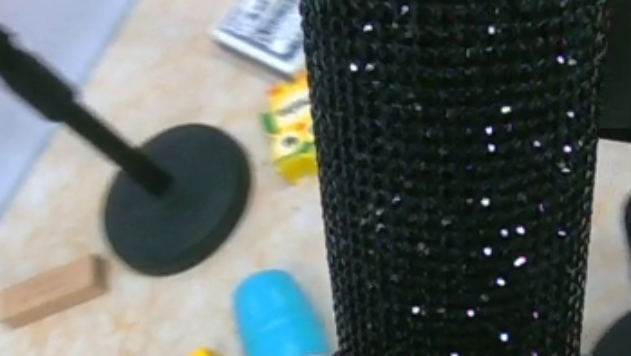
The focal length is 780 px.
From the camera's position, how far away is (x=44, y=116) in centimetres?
46.7

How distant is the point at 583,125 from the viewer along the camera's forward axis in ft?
0.307

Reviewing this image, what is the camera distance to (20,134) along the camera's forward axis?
2.202 ft

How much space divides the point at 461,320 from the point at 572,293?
1.8 cm

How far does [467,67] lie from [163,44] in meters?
0.588

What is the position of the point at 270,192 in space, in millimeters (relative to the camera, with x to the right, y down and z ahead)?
(-27, 10, 522)

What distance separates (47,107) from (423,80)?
40.6 cm

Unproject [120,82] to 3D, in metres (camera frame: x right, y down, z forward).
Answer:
(-0.145, -0.071, 0.655)

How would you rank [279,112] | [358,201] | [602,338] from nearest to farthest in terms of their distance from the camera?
[358,201] → [602,338] → [279,112]

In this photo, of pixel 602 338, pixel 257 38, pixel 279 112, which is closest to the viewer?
pixel 602 338

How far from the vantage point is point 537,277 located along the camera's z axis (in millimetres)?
97

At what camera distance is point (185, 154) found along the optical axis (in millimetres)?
551

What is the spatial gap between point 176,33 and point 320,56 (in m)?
0.576

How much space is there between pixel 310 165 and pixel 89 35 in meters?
0.285

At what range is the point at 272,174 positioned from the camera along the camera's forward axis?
0.529 metres

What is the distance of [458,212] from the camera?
0.303ft

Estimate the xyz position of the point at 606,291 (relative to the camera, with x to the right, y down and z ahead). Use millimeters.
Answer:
(149, 57, 379)

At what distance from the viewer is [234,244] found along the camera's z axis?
1.687 ft

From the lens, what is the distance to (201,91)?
0.604m

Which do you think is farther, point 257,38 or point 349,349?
point 257,38

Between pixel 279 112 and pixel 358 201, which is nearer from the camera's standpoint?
pixel 358 201

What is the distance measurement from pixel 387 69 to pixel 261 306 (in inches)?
13.67
